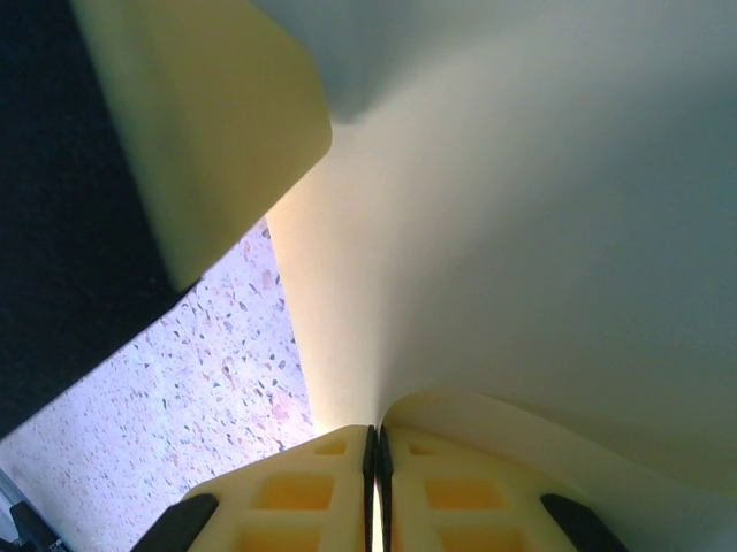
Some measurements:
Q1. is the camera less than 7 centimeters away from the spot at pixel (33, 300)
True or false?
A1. true

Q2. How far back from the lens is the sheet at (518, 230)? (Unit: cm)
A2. Depth: 7 centimeters.

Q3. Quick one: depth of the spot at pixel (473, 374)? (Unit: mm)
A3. That's 77 millimeters.

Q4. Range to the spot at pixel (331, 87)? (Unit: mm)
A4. That's 76 millimeters.

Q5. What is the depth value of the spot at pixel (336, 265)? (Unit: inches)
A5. About 3 inches.

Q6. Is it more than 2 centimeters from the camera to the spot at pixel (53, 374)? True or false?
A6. true

